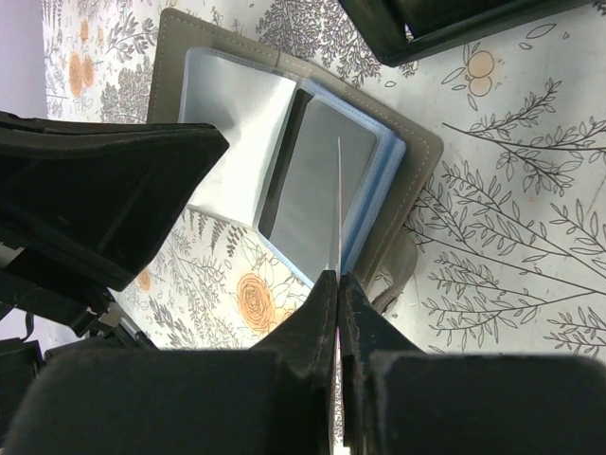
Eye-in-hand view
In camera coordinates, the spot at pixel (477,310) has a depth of 158 mm.
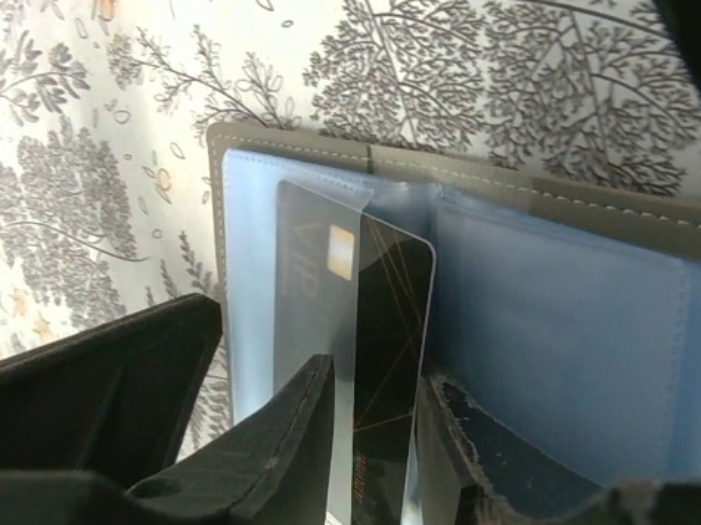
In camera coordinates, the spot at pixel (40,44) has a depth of 267 mm.
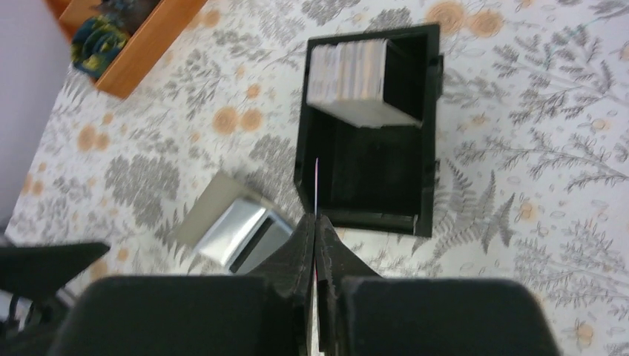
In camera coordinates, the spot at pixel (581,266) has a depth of 270 mm.
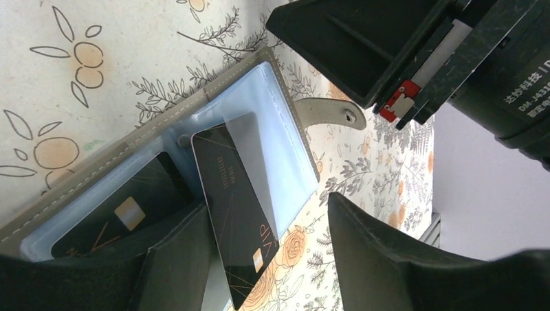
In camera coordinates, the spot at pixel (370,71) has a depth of 144 mm.
